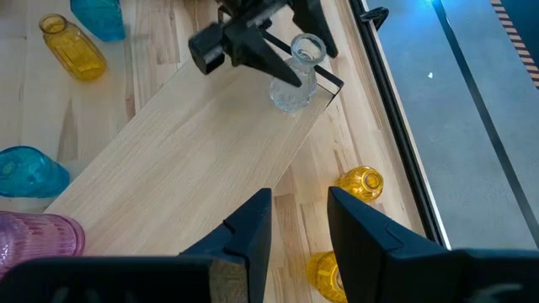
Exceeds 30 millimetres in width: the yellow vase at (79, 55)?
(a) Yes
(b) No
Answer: a
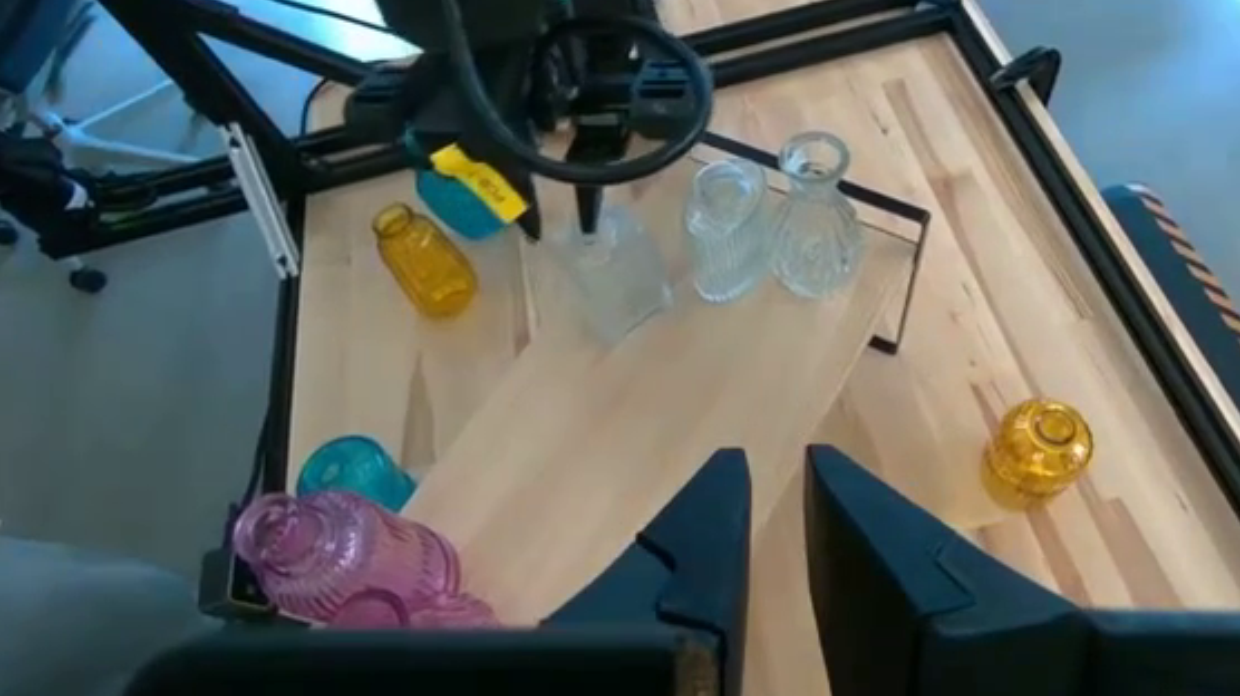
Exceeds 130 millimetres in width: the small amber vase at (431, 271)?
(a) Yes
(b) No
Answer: b
